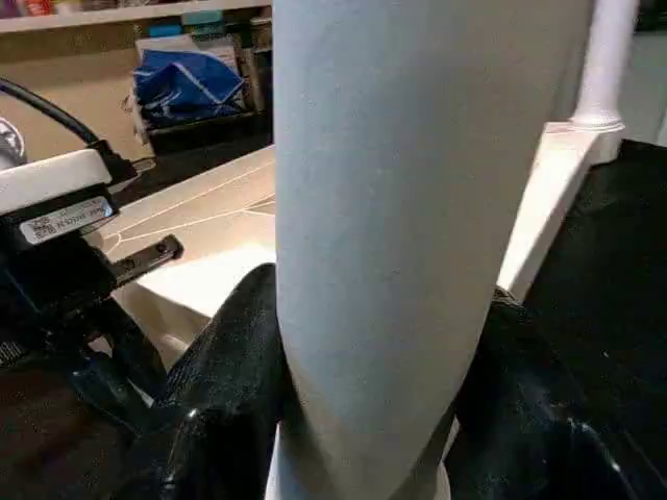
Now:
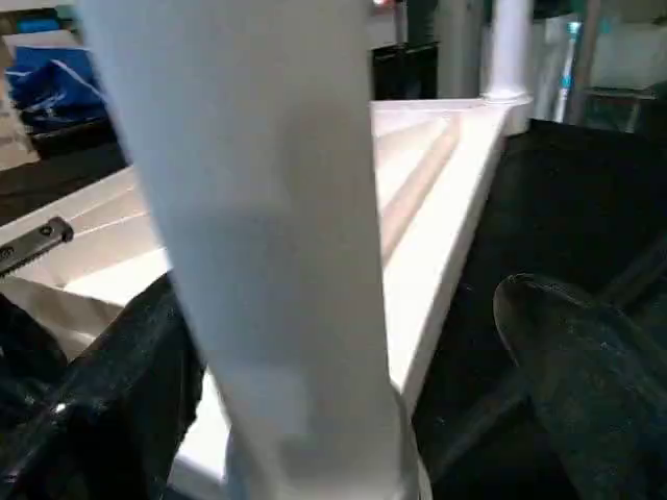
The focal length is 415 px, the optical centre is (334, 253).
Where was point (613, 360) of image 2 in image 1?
on the gripper
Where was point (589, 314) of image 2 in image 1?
on the gripper
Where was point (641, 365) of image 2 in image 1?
on the gripper
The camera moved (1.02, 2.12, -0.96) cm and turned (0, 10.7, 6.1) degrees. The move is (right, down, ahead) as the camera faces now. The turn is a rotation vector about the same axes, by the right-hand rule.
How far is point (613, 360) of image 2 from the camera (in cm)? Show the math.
Match in image 1: it moves with the camera, so can't triangulate
Estimated depth ≈ 6.2 cm
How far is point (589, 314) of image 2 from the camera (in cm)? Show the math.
Match in image 1: it moves with the camera, so can't triangulate
Estimated depth ≈ 7.1 cm
